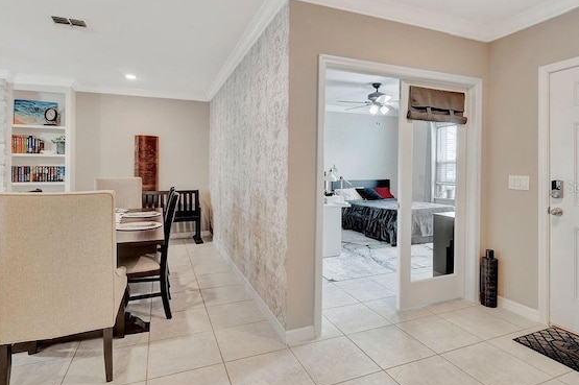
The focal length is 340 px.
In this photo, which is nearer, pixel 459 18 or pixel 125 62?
pixel 459 18

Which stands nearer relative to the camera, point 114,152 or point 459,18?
point 459,18

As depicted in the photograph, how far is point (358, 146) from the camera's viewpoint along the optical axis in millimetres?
7851

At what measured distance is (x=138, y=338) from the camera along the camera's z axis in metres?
2.48

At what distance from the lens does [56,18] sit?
117 inches

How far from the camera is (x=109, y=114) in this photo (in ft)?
18.3

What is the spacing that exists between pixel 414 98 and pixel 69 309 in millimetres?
2847

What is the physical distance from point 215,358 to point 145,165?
4.32 m

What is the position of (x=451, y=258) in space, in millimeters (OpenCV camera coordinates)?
(1545, 626, 3205)

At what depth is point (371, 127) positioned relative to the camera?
26.1ft

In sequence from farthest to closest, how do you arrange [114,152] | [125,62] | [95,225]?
[114,152] > [125,62] > [95,225]

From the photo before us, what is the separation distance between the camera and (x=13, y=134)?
205 inches

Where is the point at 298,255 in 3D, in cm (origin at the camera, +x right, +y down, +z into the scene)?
(7, 45, 243)

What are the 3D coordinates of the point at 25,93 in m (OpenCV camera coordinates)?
(-4.05, -1.52, 5.20)

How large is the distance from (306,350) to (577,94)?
270 centimetres

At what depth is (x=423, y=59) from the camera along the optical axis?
9.17 ft

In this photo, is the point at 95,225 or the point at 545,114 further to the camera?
the point at 545,114

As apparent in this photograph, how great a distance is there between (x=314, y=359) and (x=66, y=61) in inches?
175

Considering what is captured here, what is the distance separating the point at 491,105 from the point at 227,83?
3.09 metres

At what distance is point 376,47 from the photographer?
2.61 metres

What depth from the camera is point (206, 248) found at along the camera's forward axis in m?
5.20

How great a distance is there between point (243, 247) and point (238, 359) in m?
1.48

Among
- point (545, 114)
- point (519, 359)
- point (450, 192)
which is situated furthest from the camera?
point (450, 192)
